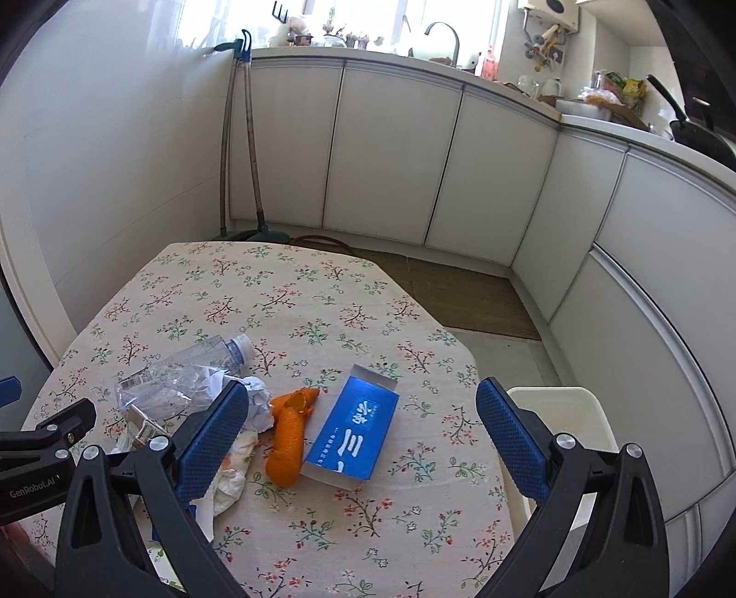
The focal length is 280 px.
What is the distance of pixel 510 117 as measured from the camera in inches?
29.28

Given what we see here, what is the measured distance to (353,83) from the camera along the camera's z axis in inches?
28.82

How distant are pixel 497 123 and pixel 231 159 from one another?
3.258ft

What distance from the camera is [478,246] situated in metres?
1.080

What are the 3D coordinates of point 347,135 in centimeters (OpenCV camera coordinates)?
(-5.1, -58.1, 85.2)

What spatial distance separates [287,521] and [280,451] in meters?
0.072

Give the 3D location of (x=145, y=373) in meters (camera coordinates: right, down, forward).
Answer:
(-0.246, 0.078, 0.246)

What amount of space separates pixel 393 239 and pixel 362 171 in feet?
0.981

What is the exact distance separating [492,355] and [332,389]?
647 millimetres

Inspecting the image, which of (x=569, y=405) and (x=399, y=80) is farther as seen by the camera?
(x=399, y=80)

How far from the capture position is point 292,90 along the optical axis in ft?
2.464

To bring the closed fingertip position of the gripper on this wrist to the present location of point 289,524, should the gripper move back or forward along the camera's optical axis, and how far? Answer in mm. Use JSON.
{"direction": "forward", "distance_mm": 64}

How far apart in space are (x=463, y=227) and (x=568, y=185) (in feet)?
1.494

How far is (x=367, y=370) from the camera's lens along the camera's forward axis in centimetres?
30.8

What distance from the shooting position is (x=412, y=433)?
11.48 inches

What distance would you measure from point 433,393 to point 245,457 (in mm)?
233

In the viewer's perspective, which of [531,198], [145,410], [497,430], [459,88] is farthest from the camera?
[531,198]

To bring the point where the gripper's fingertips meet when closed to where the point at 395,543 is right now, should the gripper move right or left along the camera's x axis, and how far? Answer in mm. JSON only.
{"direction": "right", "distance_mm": 29}

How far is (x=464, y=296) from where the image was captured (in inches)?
40.11

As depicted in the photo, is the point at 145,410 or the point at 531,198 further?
the point at 531,198

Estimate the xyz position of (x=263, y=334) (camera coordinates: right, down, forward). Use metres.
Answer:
(-0.136, 0.041, 0.372)

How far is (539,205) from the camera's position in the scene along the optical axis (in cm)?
90.9

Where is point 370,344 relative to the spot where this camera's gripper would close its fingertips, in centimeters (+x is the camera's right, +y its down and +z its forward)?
(1.0, 1.9, 26.3)

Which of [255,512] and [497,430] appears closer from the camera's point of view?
[497,430]

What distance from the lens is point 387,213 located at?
1028 mm

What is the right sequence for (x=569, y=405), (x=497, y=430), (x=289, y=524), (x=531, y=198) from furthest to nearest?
(x=531, y=198) > (x=569, y=405) > (x=289, y=524) > (x=497, y=430)

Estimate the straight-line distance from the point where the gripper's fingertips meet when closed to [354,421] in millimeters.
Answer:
143
